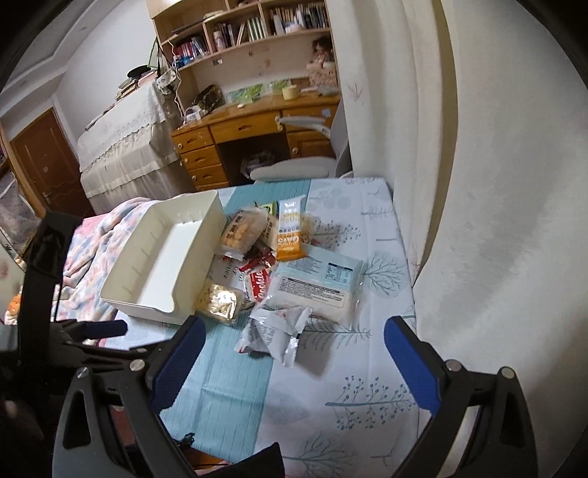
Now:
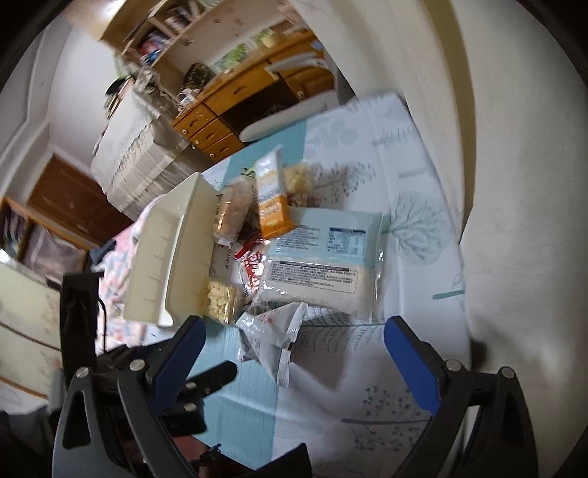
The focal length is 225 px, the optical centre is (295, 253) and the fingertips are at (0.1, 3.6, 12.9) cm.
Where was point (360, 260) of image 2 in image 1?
[348, 287]
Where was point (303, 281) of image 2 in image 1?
[305, 294]
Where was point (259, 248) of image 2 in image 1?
[262, 268]
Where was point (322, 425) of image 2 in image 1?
[308, 408]
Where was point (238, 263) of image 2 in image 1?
[242, 275]
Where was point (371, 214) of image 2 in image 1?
[356, 260]
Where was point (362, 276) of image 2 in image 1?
[348, 298]
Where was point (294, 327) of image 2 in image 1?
[301, 323]
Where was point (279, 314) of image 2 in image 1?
[291, 312]
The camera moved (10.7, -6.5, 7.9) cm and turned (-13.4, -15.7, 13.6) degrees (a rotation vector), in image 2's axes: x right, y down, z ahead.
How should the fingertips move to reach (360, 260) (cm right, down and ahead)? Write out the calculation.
Same point in image 1: (348, 287)
Lens distortion: small
Corrected for the turn = (348, 287) rotated by (13.4, 15.7, -13.6) degrees = (420, 212)
Disparity in x = 420 - 360 = 60 px
Pixels from centre = 420 - 295 = 125 px
Depth = (focal length · move right - pixels from centre · move ahead) / disparity = (225 · 10.7 - 125 · 7.9) / 60 = (2407.5 - 987.5) / 60 = 1420 / 60 = 23.7 cm
Right of the camera ≈ 7.1 cm
Down from the camera ≈ 0.7 cm
From the fingertips = (right, down, depth) - fingertips = (7.1, 0.7, 23.7) - (0.1, 3.6, 12.9) = (7.0, -2.9, 10.8) cm
Would the fingertips close on that exact spot? no
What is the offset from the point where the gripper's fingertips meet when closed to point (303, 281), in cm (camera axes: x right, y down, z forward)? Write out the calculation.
Same point in image 1: (305, 294)
Lens distortion: small
Corrected for the turn = (305, 294) rotated by (13.4, 15.7, -13.6) degrees = (372, 231)
Disparity in x = 372 - 303 = 69 px
Pixels from centre = 372 - 295 = 77 px
Depth = (focal length · move right - pixels from centre · move ahead) / disparity = (225 · 10.7 - 77 · 7.9) / 69 = (2407.5 - 608.3) / 69 = 1799.2 / 69 = 26.1 cm
Right of the camera = (x - centre x) · depth / focal length = (303 - 295) · 26.1 / 225 = 0.9 cm
Down from the camera = (y - centre y) · depth / focal length = (281 - 253) · 26.1 / 225 = 3.2 cm
From the fingertips = (right, down, depth) - fingertips = (0.9, 3.2, 26.1) - (0.1, 3.6, 12.9) = (0.8, -0.4, 13.2) cm
Would the fingertips close on that exact spot? no
